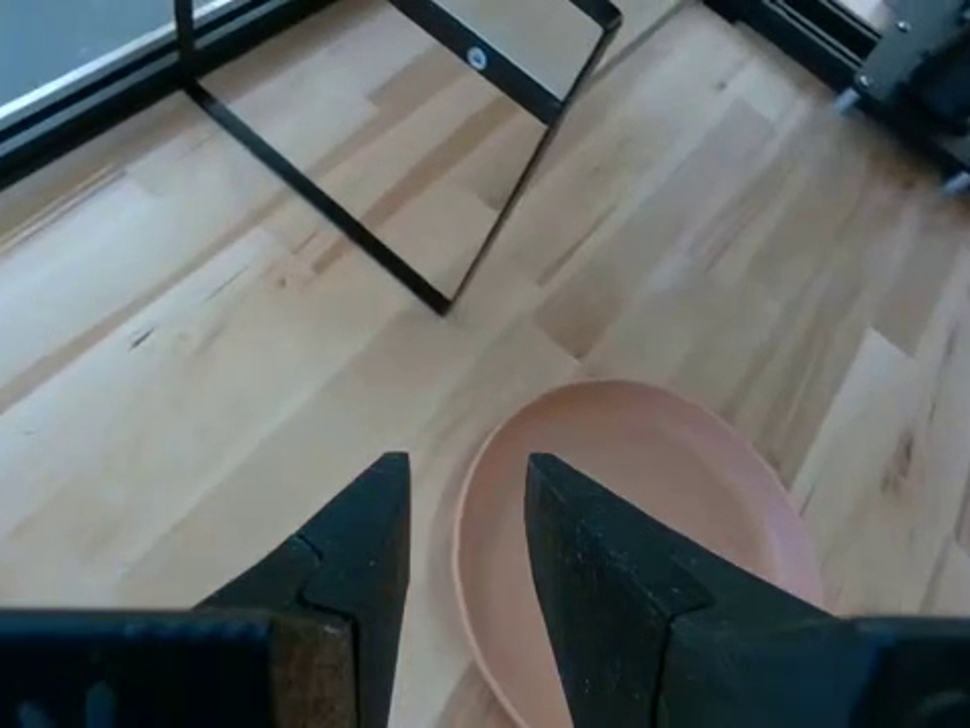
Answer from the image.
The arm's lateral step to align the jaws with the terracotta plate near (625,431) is 4.0in right.
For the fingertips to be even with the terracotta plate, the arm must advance 8.8in.
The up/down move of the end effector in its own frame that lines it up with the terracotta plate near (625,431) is 3.7in down.
